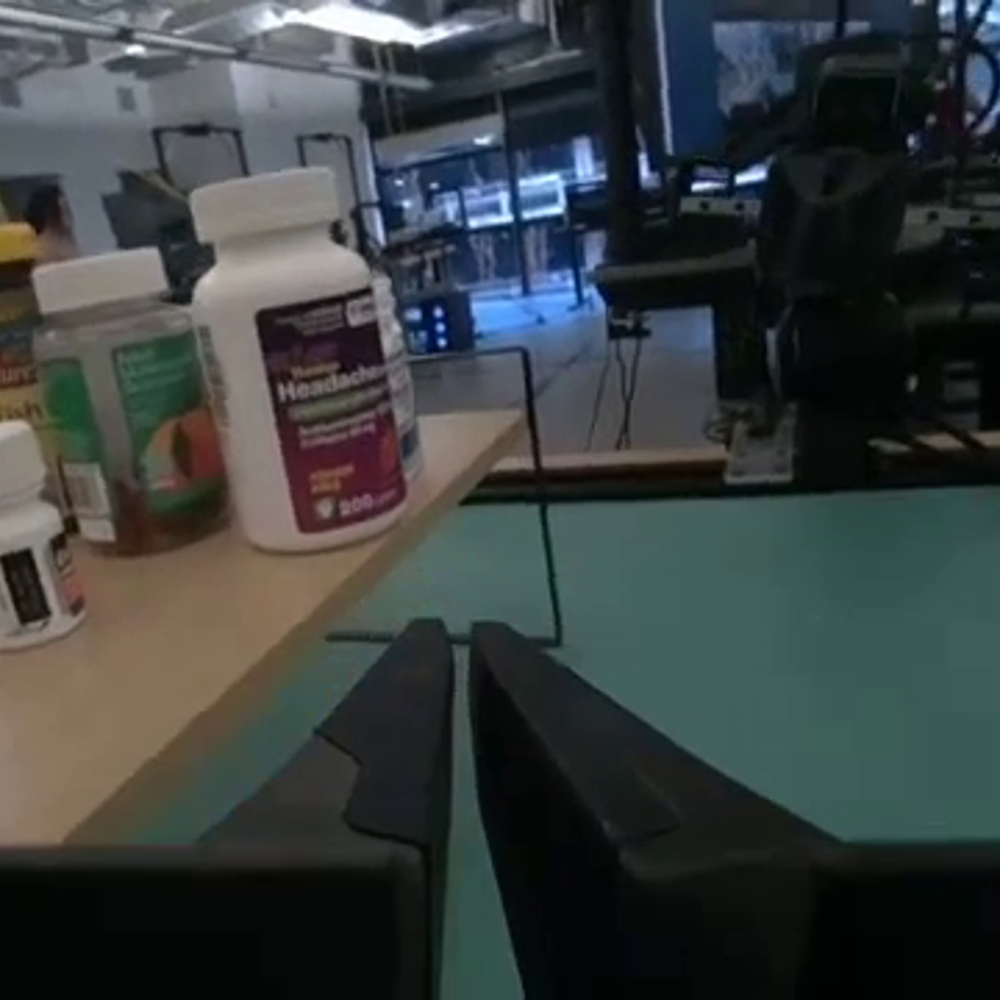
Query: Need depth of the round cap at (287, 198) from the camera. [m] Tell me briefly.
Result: Somewhere near 0.294m.
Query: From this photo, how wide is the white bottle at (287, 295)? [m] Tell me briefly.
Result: Best guess: 0.060m.
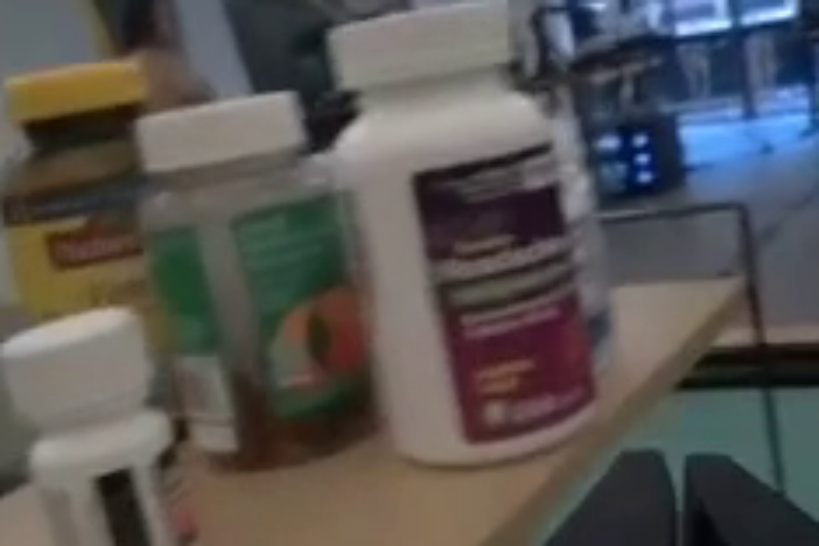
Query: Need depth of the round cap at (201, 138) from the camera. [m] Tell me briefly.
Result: Somewhere near 0.345m.
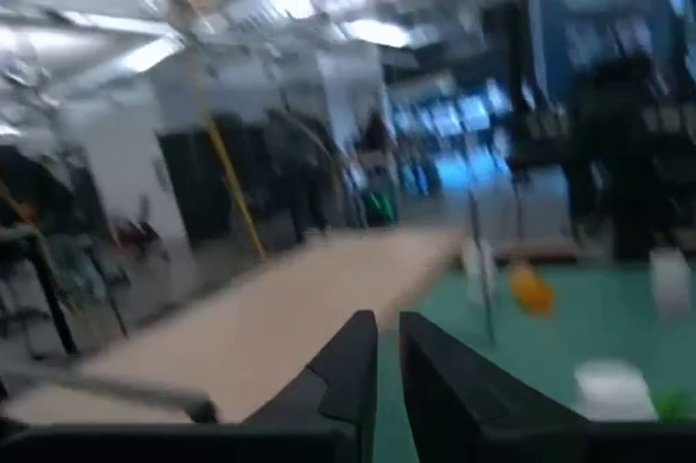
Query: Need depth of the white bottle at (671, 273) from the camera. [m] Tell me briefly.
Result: Somewhere near 0.511m.
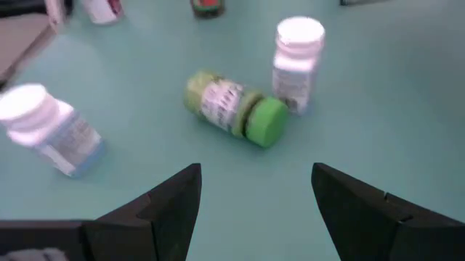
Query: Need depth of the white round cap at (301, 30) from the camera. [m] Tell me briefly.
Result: Somewhere near 0.200m.
